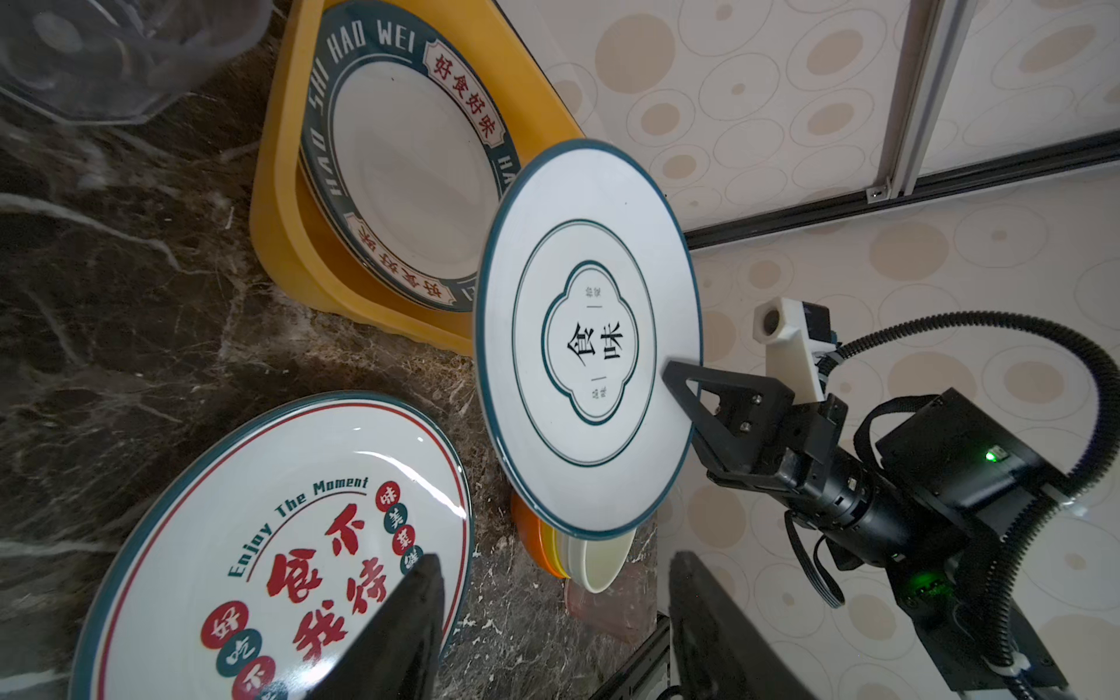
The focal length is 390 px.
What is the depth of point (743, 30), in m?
0.484
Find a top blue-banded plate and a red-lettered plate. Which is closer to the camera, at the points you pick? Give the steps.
Top blue-banded plate: at (588, 304), depth ≈ 22.2 cm
Red-lettered plate: at (266, 557), depth ≈ 19.9 cm
Compare the depths: 19.9 < 22.2
Closer: red-lettered plate
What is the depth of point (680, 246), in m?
0.269
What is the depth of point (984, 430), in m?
0.235
